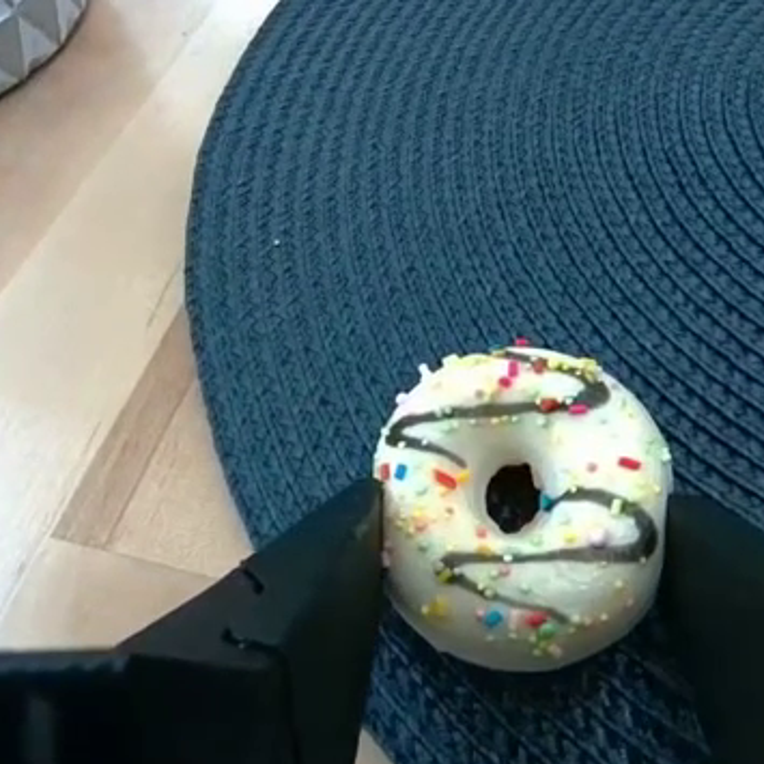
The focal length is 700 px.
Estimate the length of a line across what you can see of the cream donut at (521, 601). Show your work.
Physical size ≈ 4.9 cm
Edges: (510, 347), (544, 670)
Apparent size = √((544 − 510)² + (670 − 347)²) = 325 px
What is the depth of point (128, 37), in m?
0.215
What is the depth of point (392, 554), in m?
0.101
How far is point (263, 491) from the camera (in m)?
0.125
